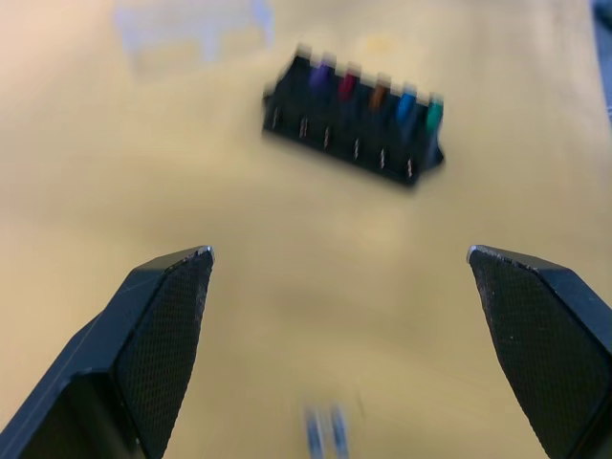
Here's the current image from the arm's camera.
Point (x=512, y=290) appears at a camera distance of 0.083m.
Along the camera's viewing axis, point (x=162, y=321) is 0.069m out.
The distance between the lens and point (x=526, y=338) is 0.076m.
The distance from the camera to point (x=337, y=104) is 0.209m.
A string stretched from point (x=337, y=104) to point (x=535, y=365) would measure 0.169m.
